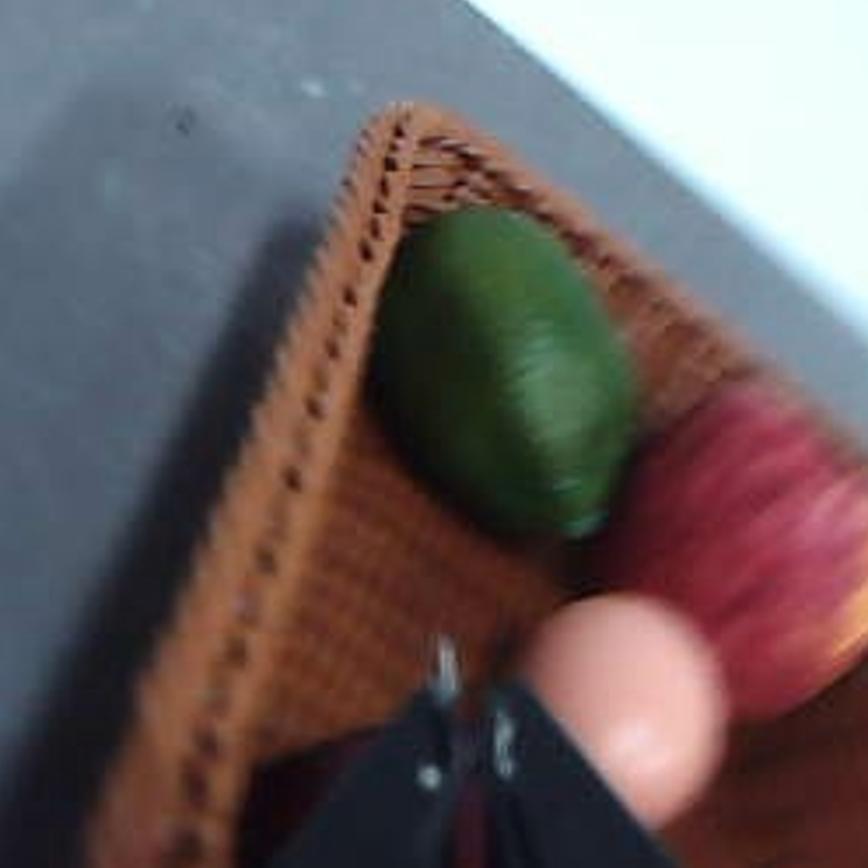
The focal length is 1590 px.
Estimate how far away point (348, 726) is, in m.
0.30
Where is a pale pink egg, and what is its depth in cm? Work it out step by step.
Position in the image: (635, 701)
Edge pixels: (568, 607), (711, 780)
Size in pixels = sqrt((711 - 568)^2 + (780 - 607)^2) = 224 px
True size: about 4.4 cm
Distance = focal length * true size / size in pixels = 1590 * 4.4 / 224 = 31.2 cm
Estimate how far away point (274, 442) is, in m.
0.26
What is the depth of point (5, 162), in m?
0.39
